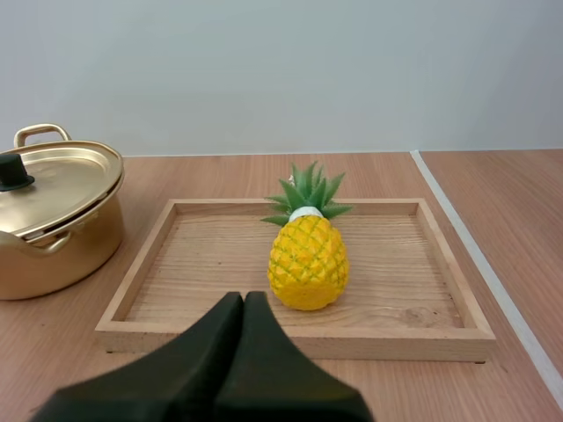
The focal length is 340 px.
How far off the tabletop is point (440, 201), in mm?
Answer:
It's 0 mm up.
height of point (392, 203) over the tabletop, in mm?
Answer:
It's 23 mm up.
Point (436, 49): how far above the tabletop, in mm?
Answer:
It's 131 mm up.
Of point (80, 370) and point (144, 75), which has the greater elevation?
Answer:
It's point (144, 75).
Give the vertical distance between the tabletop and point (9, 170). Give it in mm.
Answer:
It's 92 mm up.
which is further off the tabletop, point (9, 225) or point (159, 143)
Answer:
Point (9, 225) is higher.
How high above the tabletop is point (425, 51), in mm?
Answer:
It's 129 mm up.
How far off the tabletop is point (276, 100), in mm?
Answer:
Its height is 76 mm.
